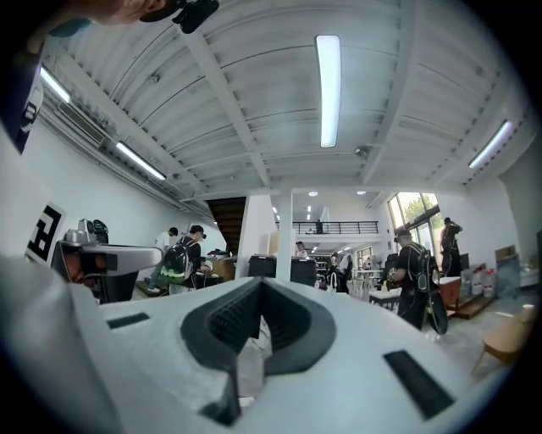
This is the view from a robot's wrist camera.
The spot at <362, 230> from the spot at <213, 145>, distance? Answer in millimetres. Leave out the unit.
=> 5414
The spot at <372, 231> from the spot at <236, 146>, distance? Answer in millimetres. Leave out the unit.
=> 5272
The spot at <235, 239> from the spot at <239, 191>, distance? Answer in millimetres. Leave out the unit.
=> 1951
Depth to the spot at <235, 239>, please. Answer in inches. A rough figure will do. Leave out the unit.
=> 160
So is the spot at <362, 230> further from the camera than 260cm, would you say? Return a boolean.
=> true
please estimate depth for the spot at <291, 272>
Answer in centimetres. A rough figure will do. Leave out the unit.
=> 204
